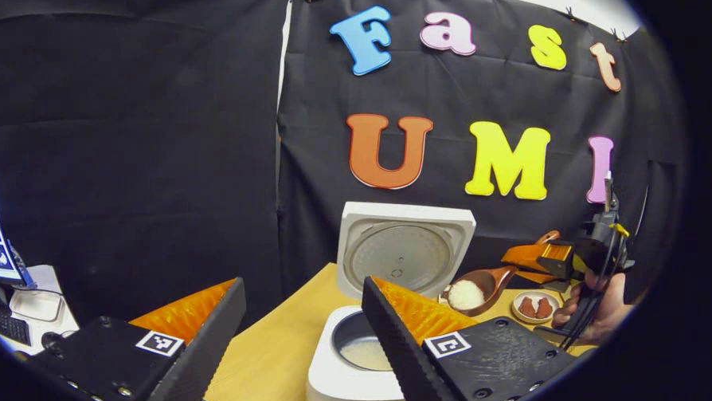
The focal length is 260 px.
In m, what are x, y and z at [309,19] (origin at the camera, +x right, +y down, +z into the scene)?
(-0.169, -0.904, 0.843)

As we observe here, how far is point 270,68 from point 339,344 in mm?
1029

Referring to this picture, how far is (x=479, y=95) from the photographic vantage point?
0.77 m

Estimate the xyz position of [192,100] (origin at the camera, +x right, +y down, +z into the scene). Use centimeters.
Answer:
(-50.6, -34.9, 61.6)

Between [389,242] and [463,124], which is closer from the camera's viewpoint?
[389,242]

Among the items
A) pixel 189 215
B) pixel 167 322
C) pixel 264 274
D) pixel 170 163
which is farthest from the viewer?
pixel 264 274

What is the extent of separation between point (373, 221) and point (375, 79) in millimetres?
723

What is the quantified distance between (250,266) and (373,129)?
79.7 centimetres

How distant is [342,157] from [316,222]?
31.7 centimetres

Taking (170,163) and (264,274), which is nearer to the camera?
(170,163)

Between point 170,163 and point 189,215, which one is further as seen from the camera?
point 189,215

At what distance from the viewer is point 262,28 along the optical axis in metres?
0.73

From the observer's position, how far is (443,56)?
767 mm

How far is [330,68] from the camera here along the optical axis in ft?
2.92

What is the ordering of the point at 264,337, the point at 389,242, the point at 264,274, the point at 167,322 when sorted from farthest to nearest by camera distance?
the point at 264,274 → the point at 264,337 → the point at 389,242 → the point at 167,322

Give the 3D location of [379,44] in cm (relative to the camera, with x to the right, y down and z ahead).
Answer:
(12.1, -67.9, 81.6)

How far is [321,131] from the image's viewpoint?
0.95 meters

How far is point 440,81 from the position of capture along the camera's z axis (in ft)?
2.63

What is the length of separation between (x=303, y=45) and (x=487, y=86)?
0.77m

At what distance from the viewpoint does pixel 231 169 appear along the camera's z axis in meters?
0.81

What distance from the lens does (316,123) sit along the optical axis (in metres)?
0.94

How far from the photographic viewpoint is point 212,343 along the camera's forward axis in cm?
8.1

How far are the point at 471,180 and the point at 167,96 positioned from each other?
1058 millimetres
